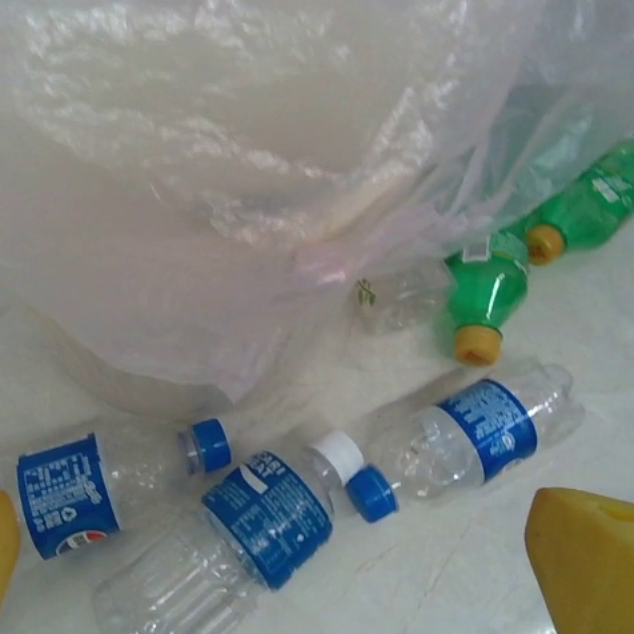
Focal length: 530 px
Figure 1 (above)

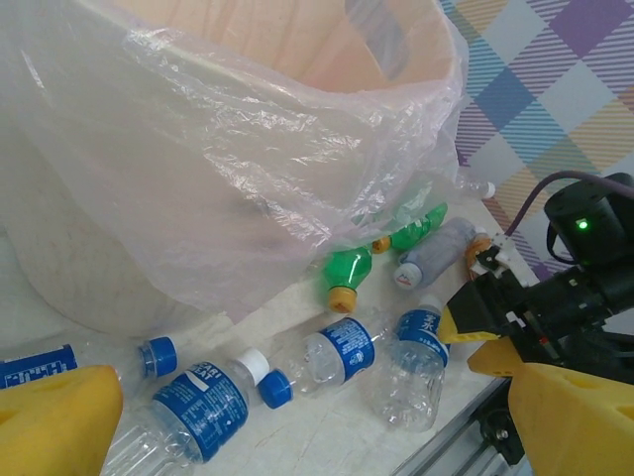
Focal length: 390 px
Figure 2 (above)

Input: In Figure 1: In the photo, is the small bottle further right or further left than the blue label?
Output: Right.
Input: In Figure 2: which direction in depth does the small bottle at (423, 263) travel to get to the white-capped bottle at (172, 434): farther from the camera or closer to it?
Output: Closer.
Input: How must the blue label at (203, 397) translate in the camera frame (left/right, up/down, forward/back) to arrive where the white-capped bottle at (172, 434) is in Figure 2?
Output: 1.9 cm left / 2.2 cm down / 1.1 cm back.
